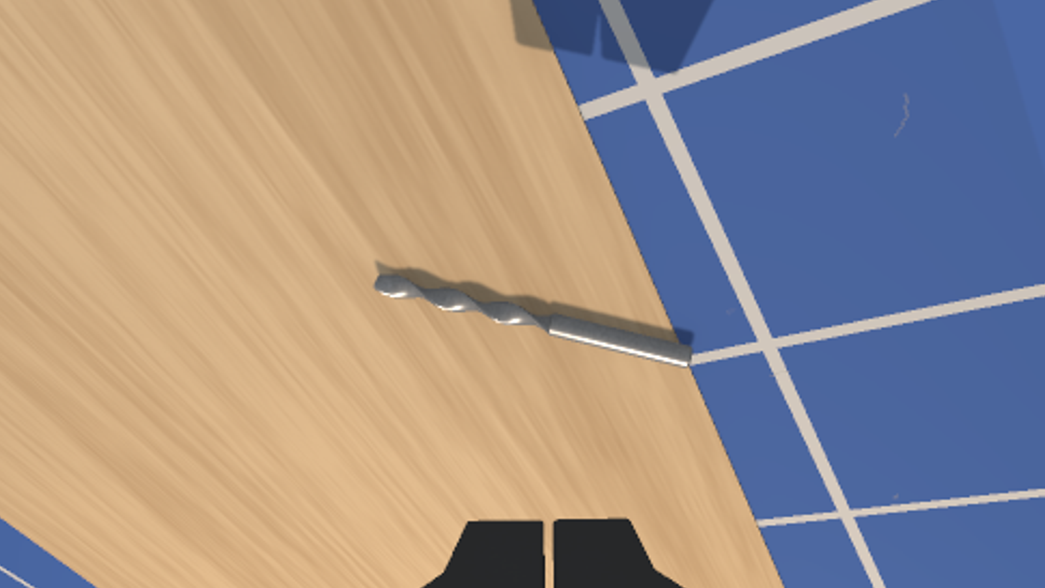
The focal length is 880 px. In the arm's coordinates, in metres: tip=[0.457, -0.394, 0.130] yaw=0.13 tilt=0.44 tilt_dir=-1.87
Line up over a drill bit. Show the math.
Drill bit: at (548, 322)
Going straight down, the gripper lands at: (610, 266)
Error right in the picture ≈ -0.011 m
Error up in the picture ≈ -0.013 m
Picture right, in the arm's axes = (cos(yaw), sin(yaw)) = (cos(0.13), sin(0.13)) = (0.992, 0.130)
Picture up, in the arm's axes = (-sin(yaw), cos(yaw)) = (-0.130, 0.992)
Move = error right · picture right + error up · picture up = -0.011 · (0.992, 0.130) + (-0.013) · (-0.130, 0.992) = (-0.009, -0.014) m
Target = tip + move = (0.457, -0.394) + (-0.009, -0.014) = (0.448, -0.408) m
Length of the move = √((-0.009)² + (-0.014)²) = 0.017 m
Lined up already (within 0.02 m)? 0.017 < 0.02, so yes
